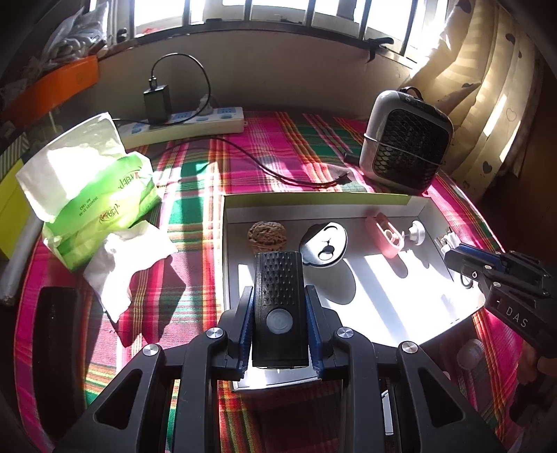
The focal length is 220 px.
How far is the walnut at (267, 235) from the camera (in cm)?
16.9
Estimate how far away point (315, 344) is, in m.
0.077
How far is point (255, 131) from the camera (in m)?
0.337
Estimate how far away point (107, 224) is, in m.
0.154
